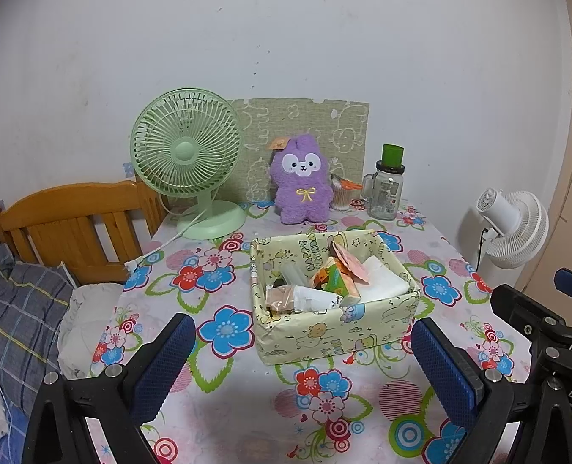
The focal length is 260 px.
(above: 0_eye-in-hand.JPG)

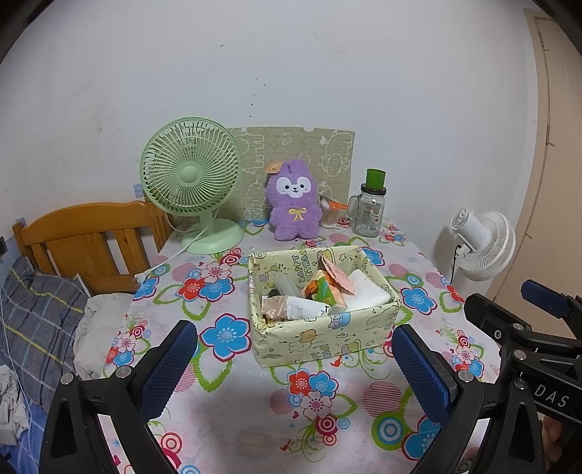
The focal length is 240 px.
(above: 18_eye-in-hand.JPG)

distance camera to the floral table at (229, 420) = 21.9 centimetres
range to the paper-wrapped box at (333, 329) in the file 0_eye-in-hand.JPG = 26.5 centimetres
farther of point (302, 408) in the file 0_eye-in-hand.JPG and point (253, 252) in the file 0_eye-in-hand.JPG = point (253, 252) in the file 0_eye-in-hand.JPG
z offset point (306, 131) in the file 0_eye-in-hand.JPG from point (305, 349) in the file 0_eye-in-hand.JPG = 36.4 centimetres
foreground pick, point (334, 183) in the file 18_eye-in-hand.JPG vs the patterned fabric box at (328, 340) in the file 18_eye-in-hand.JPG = the patterned fabric box at (328, 340) in the file 18_eye-in-hand.JPG
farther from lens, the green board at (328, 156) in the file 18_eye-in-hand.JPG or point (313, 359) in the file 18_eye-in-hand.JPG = the green board at (328, 156) in the file 18_eye-in-hand.JPG
